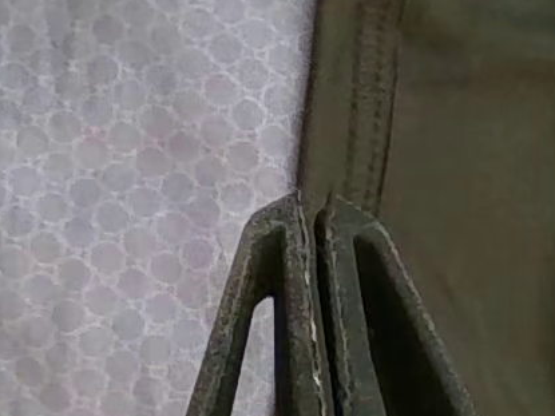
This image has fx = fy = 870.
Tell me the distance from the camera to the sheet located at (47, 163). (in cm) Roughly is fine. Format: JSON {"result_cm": 18}
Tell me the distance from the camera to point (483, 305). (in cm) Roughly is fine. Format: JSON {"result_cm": 20}
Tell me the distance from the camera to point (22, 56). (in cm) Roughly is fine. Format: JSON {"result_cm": 18}
